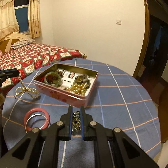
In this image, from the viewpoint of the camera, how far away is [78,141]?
0.466 feet

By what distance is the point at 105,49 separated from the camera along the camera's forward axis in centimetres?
133.3

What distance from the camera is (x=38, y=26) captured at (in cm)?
148.7

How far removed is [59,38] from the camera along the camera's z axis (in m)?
1.959

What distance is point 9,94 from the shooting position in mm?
203

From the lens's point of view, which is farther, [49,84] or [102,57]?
[102,57]

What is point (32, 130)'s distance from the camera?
0.181 ft

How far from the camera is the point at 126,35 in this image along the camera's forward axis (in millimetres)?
944

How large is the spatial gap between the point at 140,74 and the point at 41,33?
2992mm

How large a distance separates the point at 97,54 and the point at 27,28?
208.3cm

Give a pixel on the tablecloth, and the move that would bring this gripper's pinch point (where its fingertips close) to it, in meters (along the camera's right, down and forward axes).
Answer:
(116, 93), offset (0.136, -0.010, 0.152)

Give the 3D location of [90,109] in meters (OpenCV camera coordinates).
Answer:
(0.018, 0.072, 0.219)

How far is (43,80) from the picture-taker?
0.277 meters

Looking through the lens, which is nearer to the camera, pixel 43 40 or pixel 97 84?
pixel 97 84

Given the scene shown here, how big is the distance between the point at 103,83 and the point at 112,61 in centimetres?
121.1

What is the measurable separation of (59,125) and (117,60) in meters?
1.449

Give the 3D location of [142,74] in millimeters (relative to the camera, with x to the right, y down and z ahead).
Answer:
(1548, -270, 1643)

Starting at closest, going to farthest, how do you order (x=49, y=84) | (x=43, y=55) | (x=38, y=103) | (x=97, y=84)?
(x=38, y=103) → (x=49, y=84) → (x=97, y=84) → (x=43, y=55)
